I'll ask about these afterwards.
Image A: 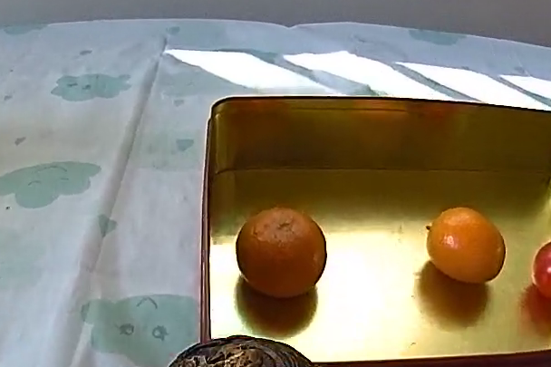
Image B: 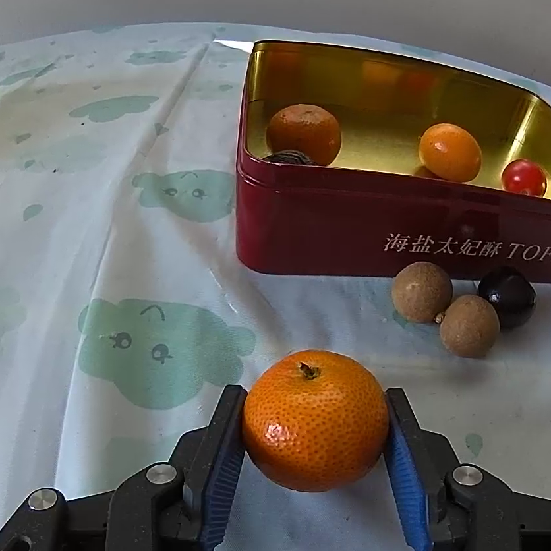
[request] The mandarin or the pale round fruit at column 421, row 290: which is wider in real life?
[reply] the mandarin
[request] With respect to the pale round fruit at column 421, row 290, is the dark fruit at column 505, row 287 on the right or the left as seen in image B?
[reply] right
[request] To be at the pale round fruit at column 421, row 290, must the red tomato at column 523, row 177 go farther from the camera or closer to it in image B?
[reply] closer
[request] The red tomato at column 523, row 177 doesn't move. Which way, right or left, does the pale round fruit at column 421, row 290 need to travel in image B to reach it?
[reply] right
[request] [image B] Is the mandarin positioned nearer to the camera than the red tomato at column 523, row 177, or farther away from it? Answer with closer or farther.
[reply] closer
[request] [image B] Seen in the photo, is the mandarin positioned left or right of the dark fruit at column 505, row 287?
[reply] left
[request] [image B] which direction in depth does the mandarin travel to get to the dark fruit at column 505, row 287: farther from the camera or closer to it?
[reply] farther
